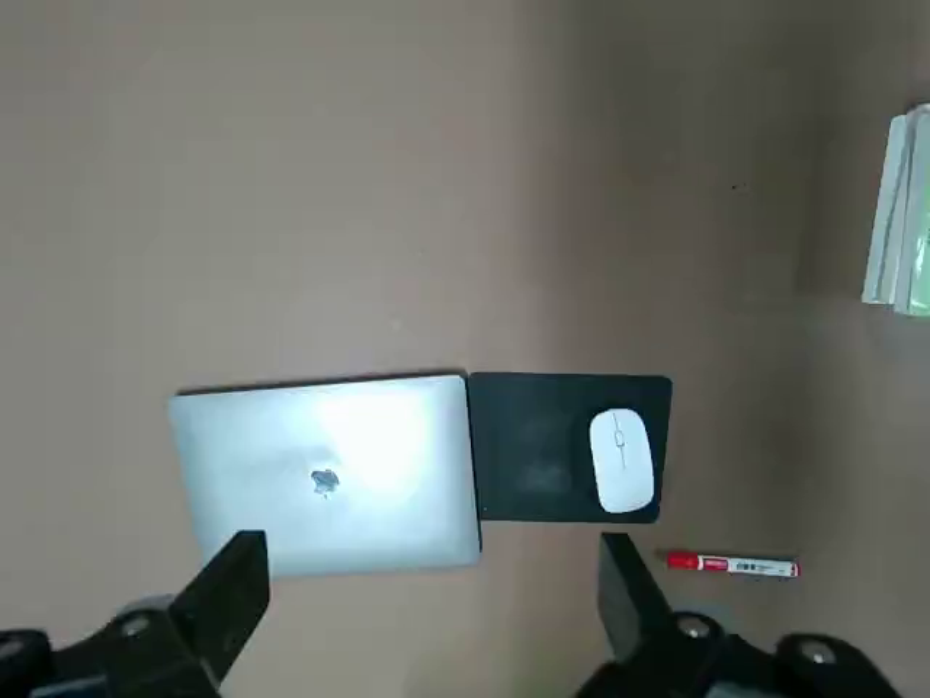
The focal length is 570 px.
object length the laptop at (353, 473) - 30.5 centimeters
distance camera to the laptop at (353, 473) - 59.0 centimeters
